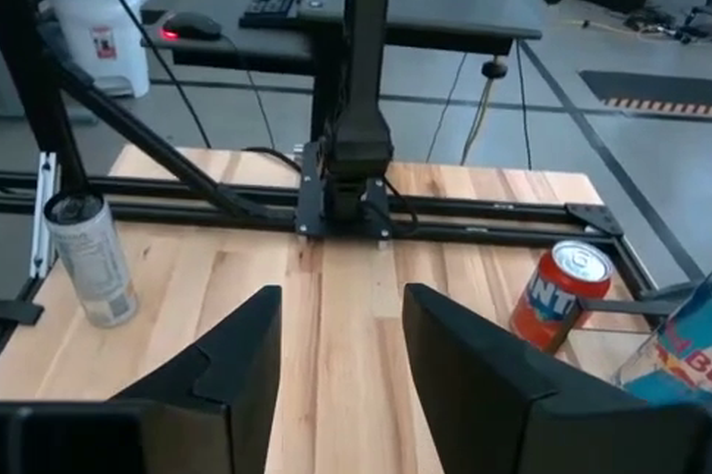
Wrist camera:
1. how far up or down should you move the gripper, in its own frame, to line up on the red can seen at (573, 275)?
The gripper should go 14.8 centimetres down.
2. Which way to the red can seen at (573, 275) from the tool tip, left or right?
That's right.
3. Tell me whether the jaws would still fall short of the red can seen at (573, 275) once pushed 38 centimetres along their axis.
No.
